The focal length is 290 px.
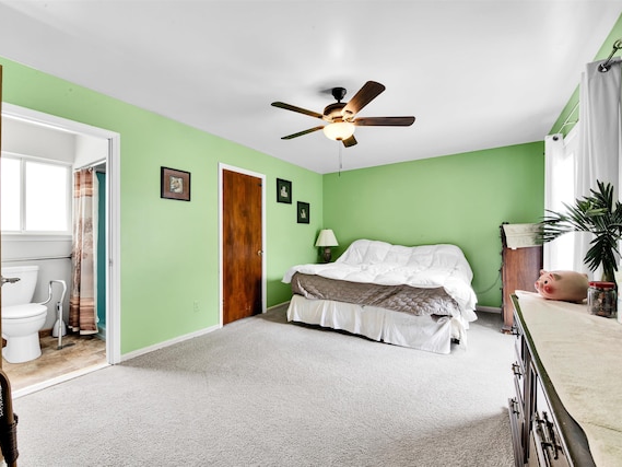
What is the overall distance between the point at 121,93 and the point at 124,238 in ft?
4.23

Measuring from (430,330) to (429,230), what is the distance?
2208mm

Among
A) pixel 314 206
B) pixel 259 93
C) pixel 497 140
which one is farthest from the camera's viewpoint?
pixel 314 206

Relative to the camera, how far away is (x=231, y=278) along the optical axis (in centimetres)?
389

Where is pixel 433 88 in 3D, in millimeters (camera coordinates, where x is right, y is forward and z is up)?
(1034, 2489, 1229)

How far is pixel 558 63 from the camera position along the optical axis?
2.16 m

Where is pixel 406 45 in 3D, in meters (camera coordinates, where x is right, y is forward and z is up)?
(0.62, 1.92, 1.23)

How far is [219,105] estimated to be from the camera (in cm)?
279

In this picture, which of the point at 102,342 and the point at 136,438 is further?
the point at 102,342

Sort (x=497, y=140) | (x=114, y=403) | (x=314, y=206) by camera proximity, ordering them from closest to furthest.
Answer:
(x=114, y=403), (x=497, y=140), (x=314, y=206)

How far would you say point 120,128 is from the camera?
105 inches

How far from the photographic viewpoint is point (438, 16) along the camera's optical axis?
167 cm

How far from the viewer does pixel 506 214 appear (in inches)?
165

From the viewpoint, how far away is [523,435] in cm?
132

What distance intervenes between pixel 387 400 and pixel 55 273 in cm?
385

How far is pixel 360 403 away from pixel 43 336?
362 cm

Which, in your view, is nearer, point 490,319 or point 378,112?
point 378,112

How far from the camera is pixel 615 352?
89cm

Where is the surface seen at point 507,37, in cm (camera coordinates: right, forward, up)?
(124, 186, 123)

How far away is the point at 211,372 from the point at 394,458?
5.17 feet

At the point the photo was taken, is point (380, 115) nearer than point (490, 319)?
Yes

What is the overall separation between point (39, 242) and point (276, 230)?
113 inches

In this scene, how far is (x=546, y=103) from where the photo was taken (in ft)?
9.16
